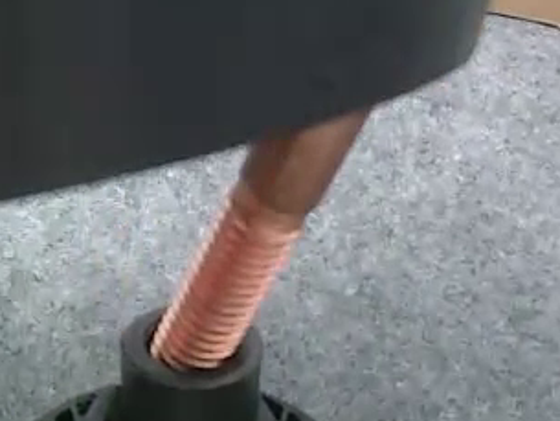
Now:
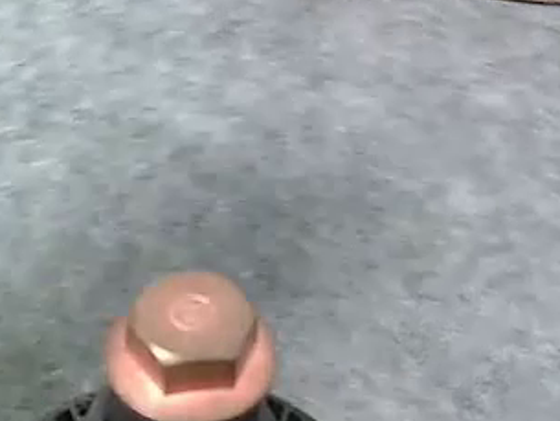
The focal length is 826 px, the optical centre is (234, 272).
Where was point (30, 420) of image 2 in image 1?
hidden
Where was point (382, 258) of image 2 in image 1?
[489, 291]
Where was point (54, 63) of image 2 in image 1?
hidden
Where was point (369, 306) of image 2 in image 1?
[471, 338]
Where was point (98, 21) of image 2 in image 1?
hidden
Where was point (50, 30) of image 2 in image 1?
hidden
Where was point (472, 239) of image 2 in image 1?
out of view
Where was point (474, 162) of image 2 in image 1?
out of view
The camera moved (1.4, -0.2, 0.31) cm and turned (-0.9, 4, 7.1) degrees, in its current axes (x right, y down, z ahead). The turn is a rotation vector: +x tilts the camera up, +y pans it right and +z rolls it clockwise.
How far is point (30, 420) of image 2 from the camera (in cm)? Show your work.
Same point in image 1: hidden, so can't triangulate
Depth ≈ 23.0 cm
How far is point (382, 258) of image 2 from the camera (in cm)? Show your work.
Same point in image 1: (489, 291)
Lens distortion: small
Corrected for the turn = (489, 291) rotated by (0.9, -4, -7.1) degrees = (427, 250)
Disparity in x = 427 - 382 = 45 px
Pixels from centre = 427 - 234 = 193 px
Depth = (focal length * move right - pixels from centre * move ahead) / disparity = (826 * 1.4 - 193 * 0.31) / 45 = (1156.4 - 59.83) / 45 = 1096.57 / 45 = 24.4 cm
